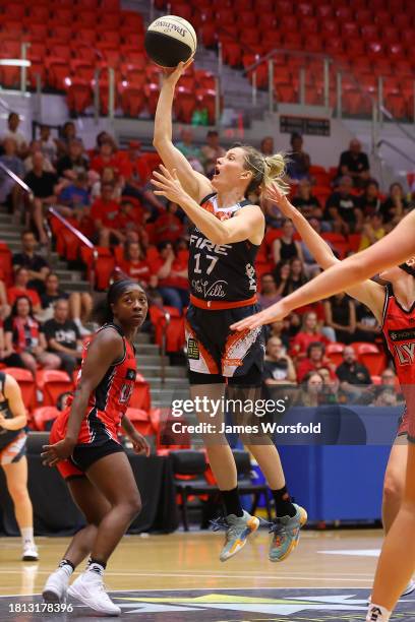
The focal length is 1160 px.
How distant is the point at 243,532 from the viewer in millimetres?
7137

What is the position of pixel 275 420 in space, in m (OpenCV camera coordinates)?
(0.54, 0.88, 9.35)

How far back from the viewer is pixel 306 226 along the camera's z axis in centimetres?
682

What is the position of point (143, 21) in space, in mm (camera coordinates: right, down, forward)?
(-1287, -5857, 23562)

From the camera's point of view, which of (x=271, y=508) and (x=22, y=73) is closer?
(x=271, y=508)

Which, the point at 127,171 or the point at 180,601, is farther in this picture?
the point at 127,171

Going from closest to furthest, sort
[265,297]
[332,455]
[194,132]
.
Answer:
[332,455] → [265,297] → [194,132]

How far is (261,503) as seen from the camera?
15.8 metres

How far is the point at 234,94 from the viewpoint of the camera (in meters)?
21.2

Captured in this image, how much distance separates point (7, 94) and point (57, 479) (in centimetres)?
874

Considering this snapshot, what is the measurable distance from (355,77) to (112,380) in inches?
635

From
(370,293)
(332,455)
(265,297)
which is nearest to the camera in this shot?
(370,293)

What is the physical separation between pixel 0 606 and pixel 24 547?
3858mm

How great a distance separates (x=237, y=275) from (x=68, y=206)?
38.9 feet

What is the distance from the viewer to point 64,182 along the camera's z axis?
1852 centimetres

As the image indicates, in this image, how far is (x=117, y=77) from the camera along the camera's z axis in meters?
20.6

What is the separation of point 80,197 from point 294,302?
14.6 meters

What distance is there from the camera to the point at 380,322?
647 centimetres

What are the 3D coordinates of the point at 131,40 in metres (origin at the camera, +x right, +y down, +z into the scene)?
(-1.47, -5.26, 22.59)

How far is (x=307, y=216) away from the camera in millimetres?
19844

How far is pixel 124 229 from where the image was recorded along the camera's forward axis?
18484 mm

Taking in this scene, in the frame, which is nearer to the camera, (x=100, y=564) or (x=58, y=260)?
(x=100, y=564)

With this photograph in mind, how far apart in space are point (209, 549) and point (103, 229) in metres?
7.30
